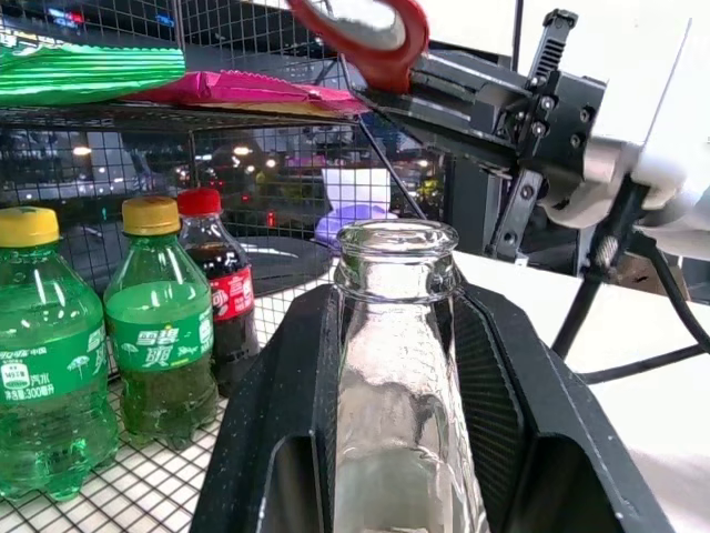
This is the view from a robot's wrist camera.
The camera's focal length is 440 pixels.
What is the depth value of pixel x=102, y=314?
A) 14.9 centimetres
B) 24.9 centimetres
B
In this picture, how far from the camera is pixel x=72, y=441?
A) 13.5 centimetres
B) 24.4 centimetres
B
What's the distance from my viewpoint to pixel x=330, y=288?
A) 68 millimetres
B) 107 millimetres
B
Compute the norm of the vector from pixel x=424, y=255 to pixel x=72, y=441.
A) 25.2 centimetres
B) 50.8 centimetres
A
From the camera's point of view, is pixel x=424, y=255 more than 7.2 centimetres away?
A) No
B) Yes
B
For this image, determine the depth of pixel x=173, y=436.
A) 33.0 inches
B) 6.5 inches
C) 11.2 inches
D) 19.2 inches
C
